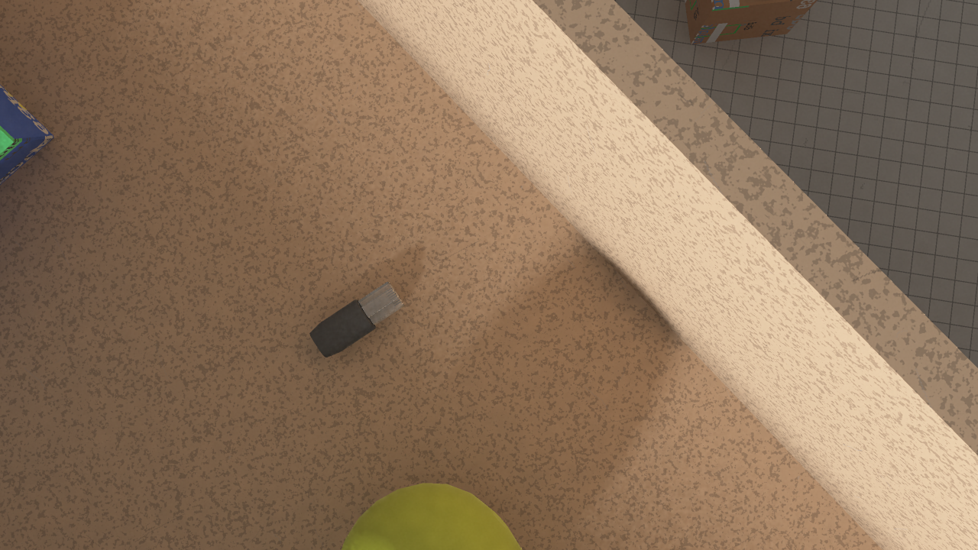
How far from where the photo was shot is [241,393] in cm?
35.2

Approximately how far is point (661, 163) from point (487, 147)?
16.2 cm

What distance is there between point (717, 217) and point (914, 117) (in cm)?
21.4

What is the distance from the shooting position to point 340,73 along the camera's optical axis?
36.5 centimetres

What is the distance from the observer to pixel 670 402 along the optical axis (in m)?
0.350

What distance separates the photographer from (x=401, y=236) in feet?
1.174

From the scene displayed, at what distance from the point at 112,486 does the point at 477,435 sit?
0.153m

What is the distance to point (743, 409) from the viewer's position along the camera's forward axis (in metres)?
0.350

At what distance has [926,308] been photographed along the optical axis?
35.6 centimetres

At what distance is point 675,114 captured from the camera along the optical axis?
7.54 inches

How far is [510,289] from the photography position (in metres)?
0.355

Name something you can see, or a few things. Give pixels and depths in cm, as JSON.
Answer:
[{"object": "plug", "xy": [355, 320], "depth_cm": 34.2}]

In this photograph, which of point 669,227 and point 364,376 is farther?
point 364,376

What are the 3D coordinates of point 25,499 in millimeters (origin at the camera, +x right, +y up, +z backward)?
(-193, -93, -348)

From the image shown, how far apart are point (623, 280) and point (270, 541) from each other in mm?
183

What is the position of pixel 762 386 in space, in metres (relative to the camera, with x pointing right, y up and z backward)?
(0.098, -0.040, -0.298)

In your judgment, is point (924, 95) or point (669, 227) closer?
point (669, 227)

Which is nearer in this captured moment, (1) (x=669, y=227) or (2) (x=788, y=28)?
(1) (x=669, y=227)
